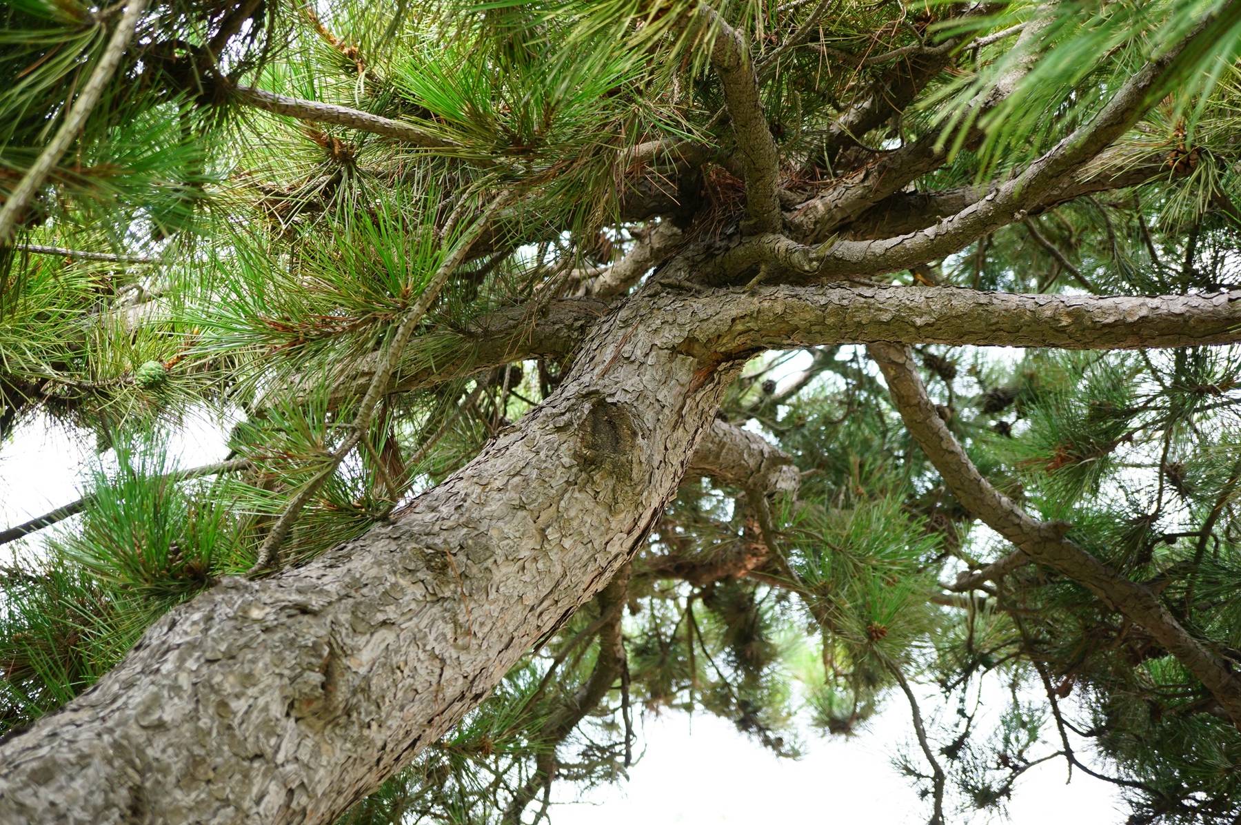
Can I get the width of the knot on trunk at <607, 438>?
0.1 m
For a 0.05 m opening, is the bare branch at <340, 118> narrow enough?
yep
